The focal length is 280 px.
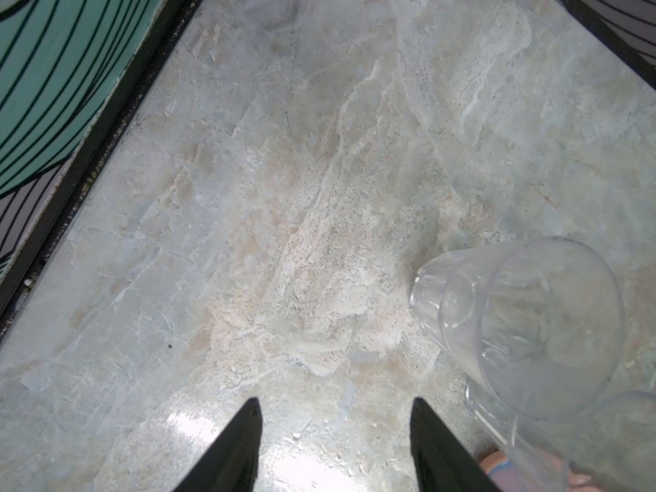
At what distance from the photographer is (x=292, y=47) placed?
7.79 inches

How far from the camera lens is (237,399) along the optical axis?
0.19 m

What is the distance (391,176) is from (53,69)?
228 millimetres

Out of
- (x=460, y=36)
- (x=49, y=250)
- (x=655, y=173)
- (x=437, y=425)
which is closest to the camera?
(x=437, y=425)

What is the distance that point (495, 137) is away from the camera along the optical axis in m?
0.22

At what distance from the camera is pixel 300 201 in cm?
19.9

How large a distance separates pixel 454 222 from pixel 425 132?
0.07 m

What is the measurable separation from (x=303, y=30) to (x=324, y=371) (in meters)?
0.23

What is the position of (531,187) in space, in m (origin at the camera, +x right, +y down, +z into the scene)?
(0.169, -0.045, 0.225)

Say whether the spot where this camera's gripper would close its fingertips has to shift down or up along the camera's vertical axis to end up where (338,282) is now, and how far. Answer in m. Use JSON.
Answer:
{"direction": "up", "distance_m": 0.026}

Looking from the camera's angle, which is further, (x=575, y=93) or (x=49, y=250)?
(x=575, y=93)

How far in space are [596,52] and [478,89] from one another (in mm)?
119

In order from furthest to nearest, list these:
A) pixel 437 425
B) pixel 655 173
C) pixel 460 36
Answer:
pixel 655 173
pixel 460 36
pixel 437 425

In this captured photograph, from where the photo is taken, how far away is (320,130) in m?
0.20

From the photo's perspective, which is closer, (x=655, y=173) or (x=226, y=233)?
(x=226, y=233)

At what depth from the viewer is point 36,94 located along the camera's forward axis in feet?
0.59

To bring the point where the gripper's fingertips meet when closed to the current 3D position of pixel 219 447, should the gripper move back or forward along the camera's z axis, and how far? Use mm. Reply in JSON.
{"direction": "back", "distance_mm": 23}

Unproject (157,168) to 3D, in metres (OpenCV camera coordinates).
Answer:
(-0.112, -0.048, 0.187)

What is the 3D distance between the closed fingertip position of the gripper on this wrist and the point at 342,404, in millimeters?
124

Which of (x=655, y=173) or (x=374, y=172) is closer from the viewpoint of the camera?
(x=374, y=172)

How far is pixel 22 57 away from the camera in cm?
16.4

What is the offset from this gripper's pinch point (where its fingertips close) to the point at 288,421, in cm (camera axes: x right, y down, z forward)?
(-3.2, 6.7, 10.4)

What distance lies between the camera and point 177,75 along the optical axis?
188mm

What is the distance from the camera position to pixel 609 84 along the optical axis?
234mm

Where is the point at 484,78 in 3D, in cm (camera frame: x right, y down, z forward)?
(12.5, -12.4, 21.8)

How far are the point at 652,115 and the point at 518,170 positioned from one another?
146 mm

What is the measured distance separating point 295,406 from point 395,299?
103 mm
